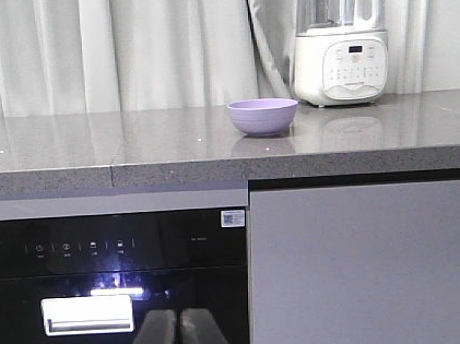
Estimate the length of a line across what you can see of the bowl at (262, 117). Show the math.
Actual size: about 11.5 cm
Edge pixels: (231, 117), (293, 117)
Size in pixels = 293 - 231 = 62 px
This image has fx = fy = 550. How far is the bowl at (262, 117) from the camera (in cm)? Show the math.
Distance = focal length * actual size / size in pixels = 550 * 11.5 / 62 = 102.0 cm
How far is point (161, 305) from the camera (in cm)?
100.3
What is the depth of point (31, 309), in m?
1.01
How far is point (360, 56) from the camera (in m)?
1.25
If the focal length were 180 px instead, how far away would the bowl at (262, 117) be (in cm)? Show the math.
Distance = focal length * actual size / size in pixels = 180 * 11.5 / 62 = 33.4 cm
